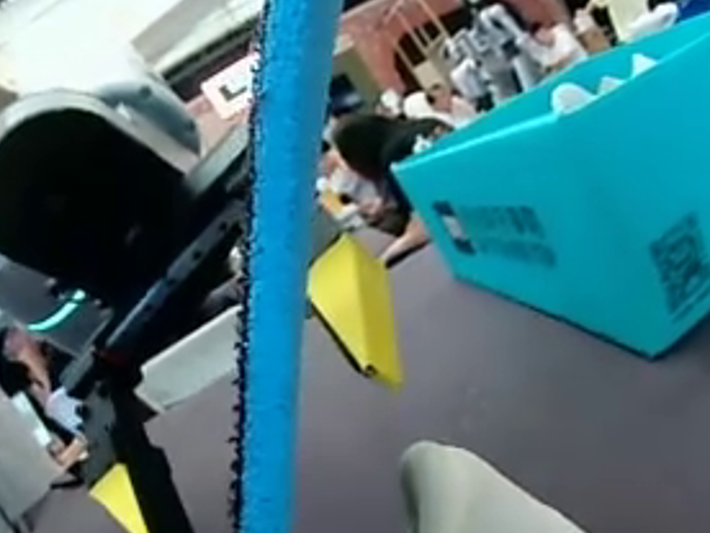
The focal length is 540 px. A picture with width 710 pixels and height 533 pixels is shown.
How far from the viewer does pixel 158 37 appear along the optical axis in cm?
632.0

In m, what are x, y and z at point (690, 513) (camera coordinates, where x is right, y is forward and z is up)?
(0.136, 0.166, -0.087)

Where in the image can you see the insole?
(294, 109)

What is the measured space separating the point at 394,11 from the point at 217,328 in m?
6.776

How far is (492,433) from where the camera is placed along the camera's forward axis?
299mm

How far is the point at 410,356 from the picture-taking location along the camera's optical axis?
1.565ft

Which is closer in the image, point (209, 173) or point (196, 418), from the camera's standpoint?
point (209, 173)

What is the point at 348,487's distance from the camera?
32.7 cm

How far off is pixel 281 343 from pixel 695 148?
0.294 m

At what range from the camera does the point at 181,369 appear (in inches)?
52.61

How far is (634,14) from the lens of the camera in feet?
13.177

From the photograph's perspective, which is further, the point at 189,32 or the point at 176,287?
the point at 189,32

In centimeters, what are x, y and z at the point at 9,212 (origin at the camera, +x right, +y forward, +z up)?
(-12.2, 16.7, 2.4)

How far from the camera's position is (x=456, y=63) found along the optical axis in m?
4.799

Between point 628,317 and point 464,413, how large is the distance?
0.405ft

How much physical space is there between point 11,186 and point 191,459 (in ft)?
1.452

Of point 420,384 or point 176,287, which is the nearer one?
point 176,287

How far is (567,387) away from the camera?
0.298 meters
